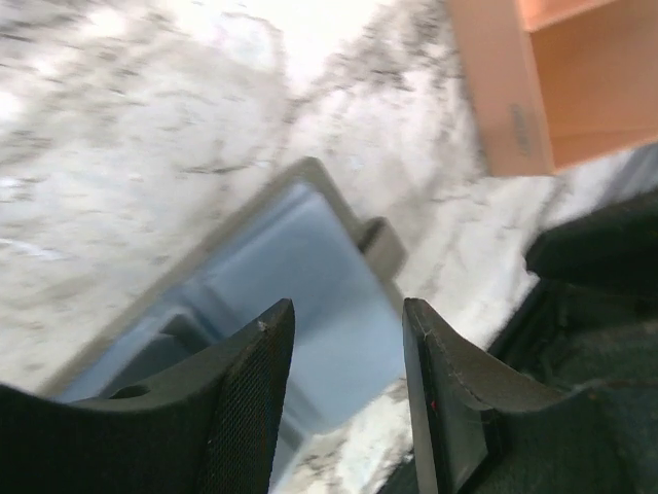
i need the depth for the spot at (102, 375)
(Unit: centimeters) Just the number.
14.3
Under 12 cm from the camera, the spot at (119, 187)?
nope
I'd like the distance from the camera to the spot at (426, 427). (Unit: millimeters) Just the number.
93
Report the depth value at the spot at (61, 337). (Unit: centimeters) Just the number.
14.5
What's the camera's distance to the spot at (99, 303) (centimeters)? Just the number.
15.0
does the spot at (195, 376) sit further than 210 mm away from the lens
nope
